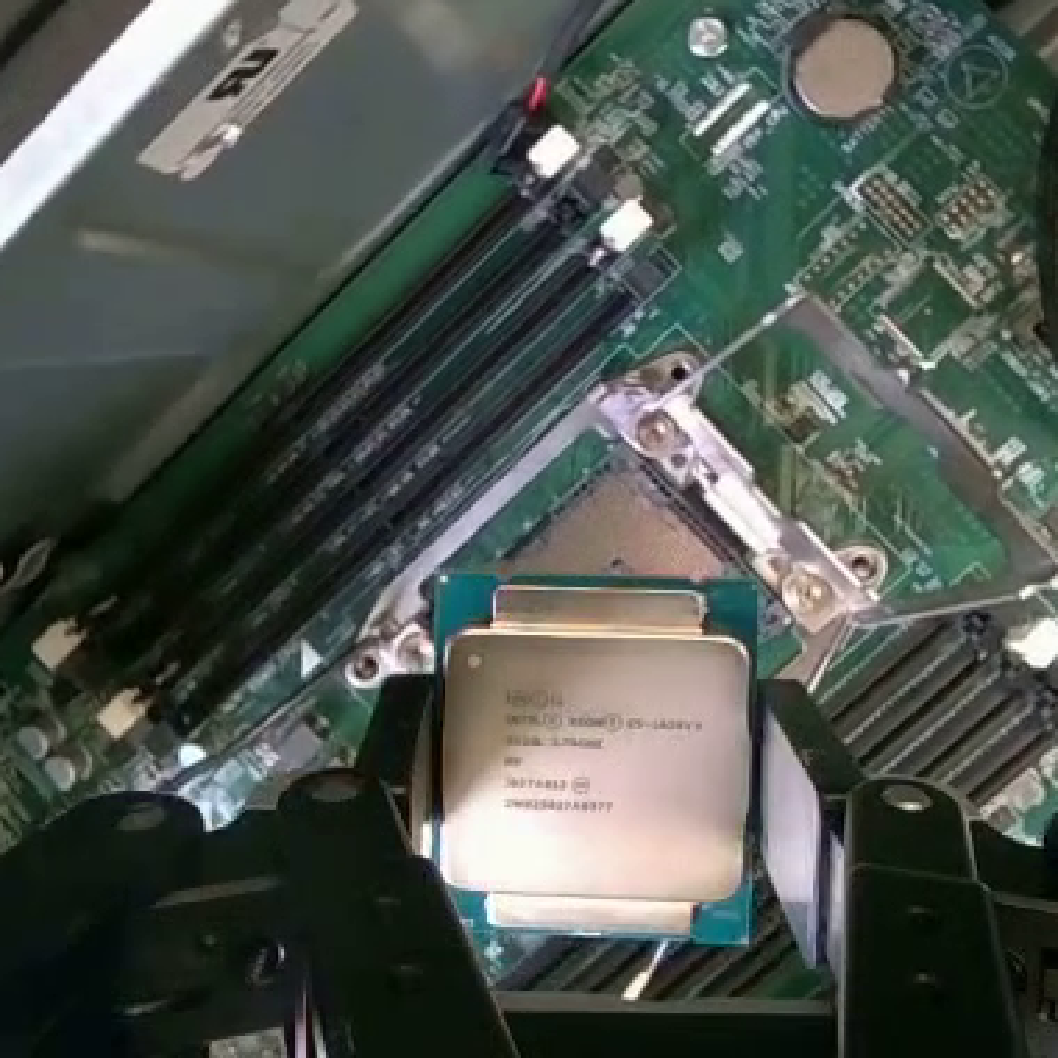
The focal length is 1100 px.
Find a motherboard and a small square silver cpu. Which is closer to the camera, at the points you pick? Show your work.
Motherboard: at (719, 332), depth ~ 23.4 cm
Small square silver cpu: at (597, 750), depth ~ 13.6 cm
Comparison: 13.6 < 23.4
Closer: small square silver cpu
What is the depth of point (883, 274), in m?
0.229
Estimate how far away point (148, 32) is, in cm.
8.6
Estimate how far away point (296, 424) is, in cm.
24.1
